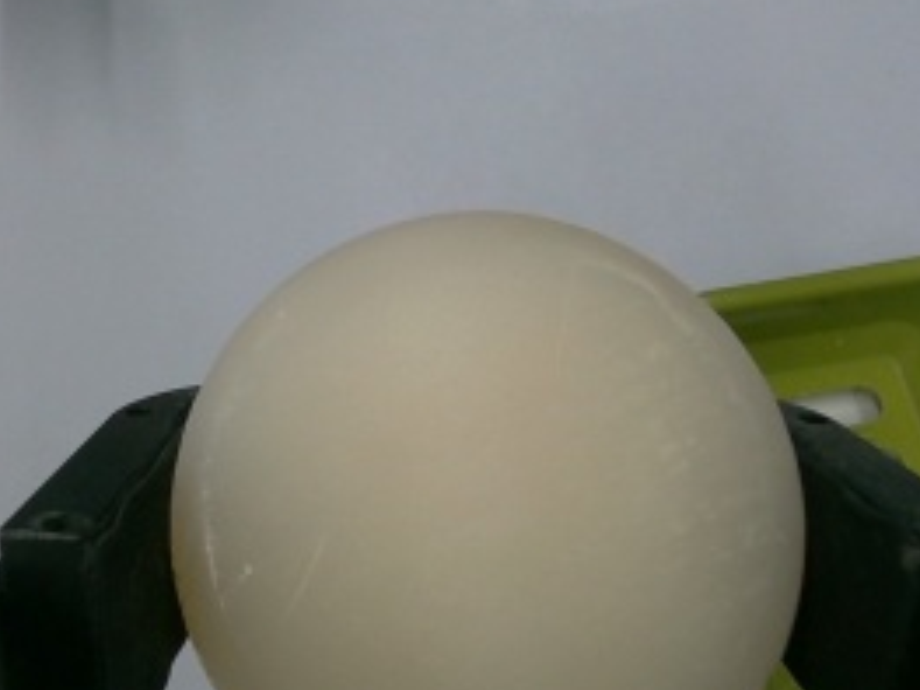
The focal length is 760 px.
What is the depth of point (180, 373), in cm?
23.0
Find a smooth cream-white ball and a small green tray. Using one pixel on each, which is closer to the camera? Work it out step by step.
Smooth cream-white ball: at (487, 530), depth ≈ 7.1 cm
Small green tray: at (900, 334), depth ≈ 20.2 cm
Comparison: 7.1 < 20.2
Closer: smooth cream-white ball
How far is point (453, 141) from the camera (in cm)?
24.9
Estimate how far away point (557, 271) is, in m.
0.08
